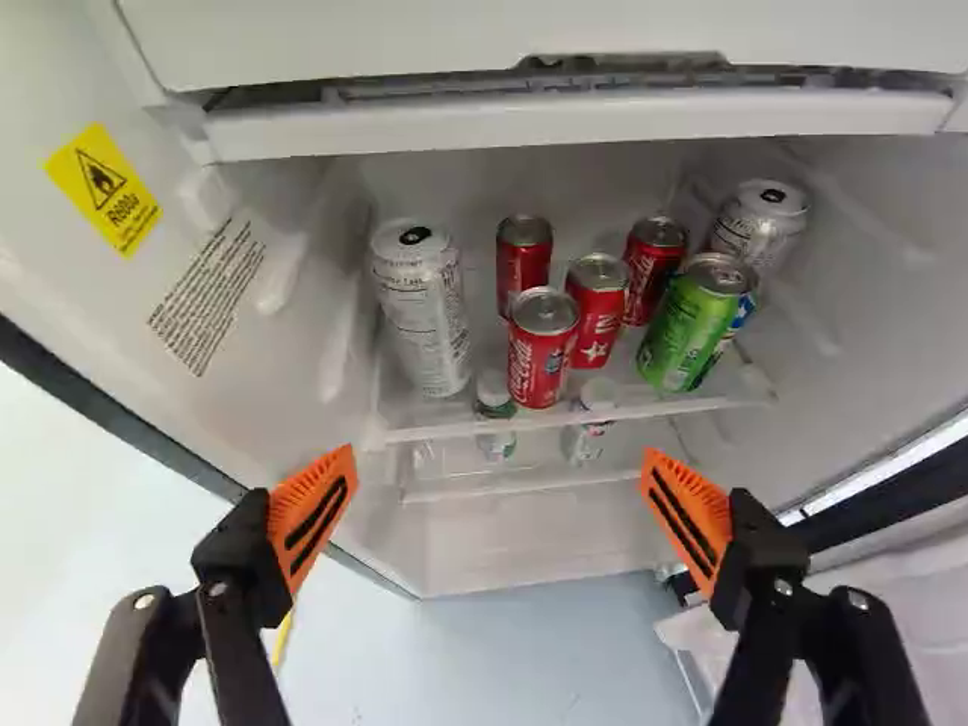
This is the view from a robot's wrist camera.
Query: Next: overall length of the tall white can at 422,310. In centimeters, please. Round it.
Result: 16 cm
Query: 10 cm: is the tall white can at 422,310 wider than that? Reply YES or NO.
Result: NO
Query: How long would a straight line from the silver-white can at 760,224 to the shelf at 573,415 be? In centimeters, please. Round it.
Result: 21 cm
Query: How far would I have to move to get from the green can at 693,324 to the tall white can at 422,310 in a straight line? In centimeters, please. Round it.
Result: 21 cm
